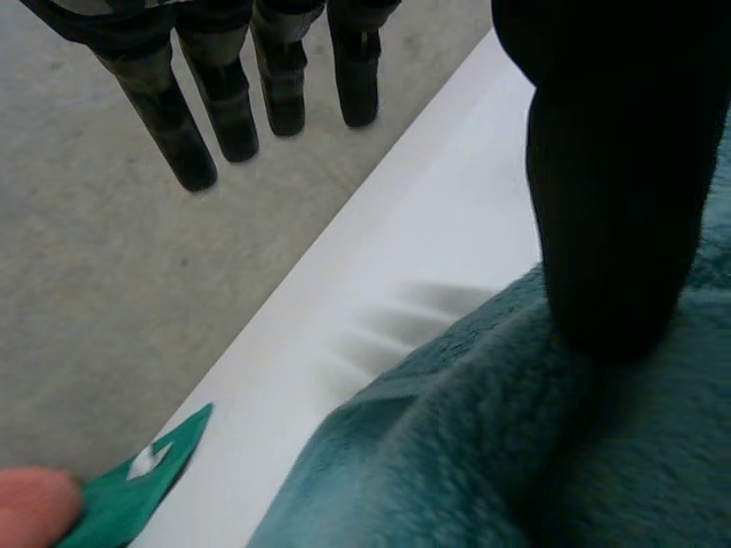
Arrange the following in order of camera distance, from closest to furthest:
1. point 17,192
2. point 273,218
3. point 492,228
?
point 492,228, point 17,192, point 273,218

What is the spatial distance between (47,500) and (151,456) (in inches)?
3.86

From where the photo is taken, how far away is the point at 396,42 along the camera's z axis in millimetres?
608

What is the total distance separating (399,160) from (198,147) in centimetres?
41.9

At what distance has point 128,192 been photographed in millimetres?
476

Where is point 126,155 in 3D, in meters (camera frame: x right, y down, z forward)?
(-0.256, -0.130, 0.474)

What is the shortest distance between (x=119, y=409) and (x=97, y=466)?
0.063m

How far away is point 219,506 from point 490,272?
212mm

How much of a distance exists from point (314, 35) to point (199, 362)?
1.387 ft

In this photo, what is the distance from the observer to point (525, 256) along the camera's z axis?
0.216 m

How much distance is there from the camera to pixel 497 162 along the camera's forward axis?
0.313 metres

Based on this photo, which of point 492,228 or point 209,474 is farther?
point 209,474

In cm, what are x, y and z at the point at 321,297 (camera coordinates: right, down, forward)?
(-4.0, 1.7, 40.1)

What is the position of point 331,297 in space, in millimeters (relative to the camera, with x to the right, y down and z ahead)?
(-29, 17, 380)

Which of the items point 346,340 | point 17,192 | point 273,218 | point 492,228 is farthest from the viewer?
point 273,218

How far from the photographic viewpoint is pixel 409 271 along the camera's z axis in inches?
11.85

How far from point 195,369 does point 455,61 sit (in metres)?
0.549

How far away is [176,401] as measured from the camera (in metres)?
0.507

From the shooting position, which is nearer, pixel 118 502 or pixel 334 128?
pixel 118 502

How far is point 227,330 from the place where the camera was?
0.528 meters

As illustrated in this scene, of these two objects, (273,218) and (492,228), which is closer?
(492,228)

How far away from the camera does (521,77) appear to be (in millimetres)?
401

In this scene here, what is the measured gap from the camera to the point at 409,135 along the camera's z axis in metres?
0.579
